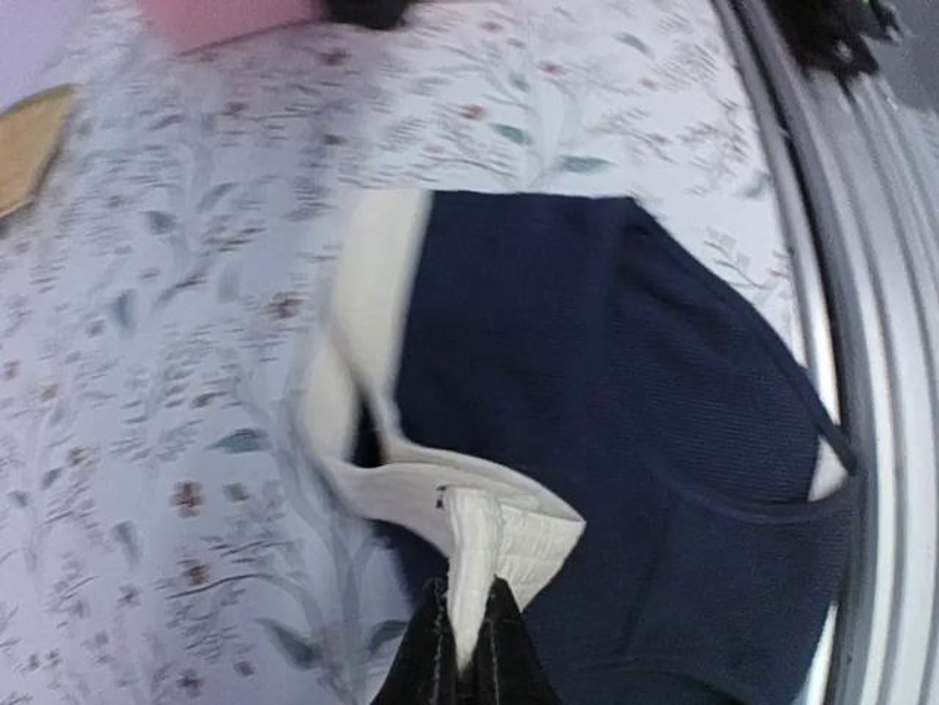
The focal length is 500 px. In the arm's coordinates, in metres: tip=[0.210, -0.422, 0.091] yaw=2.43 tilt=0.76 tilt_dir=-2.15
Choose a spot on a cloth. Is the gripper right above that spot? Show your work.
Cloth: at (578, 356)
Where the gripper would land: (466, 598)
Offset right in the image ≈ 0.034 m
Offset up in the image ≈ 0.077 m
Image right, in the arm's axes = (cos(yaw), sin(yaw)) = (cos(2.43), sin(2.43)) = (-0.757, 0.653)
Image up, in the arm's axes = (-sin(yaw), cos(yaw)) = (-0.653, -0.757)
Move = offset right × image right + offset up × image up = 0.034 × (-0.757, 0.653) + 0.077 × (-0.653, -0.757) = (-0.076, -0.036) m
Goal = tip + move = (0.210, -0.422) + (-0.076, -0.036) = (0.134, -0.458) m
Distance to move = √((-0.076)² + (-0.036)²) = 0.084 m
Lined up (within 0.02 m)? 0.084 ≥ 0.02, so no
